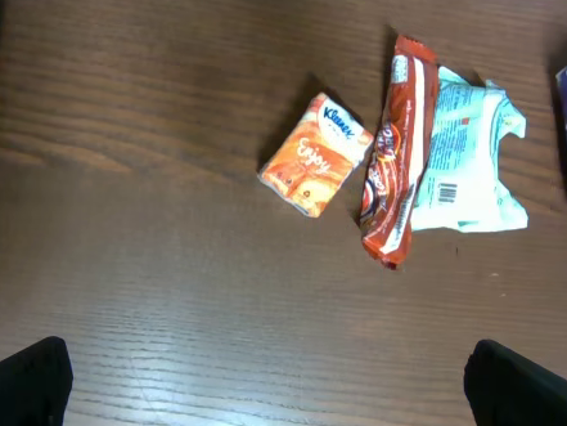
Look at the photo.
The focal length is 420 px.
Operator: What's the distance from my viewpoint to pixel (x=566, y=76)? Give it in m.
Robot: 0.326 metres
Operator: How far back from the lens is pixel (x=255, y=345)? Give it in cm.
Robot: 30.9 centimetres
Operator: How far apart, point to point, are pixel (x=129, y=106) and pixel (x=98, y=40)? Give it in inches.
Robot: 2.1 inches
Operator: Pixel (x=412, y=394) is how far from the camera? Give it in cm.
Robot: 32.7 centimetres
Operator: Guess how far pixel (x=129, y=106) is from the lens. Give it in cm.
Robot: 29.9 centimetres
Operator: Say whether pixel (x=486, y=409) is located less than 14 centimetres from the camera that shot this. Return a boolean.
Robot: true
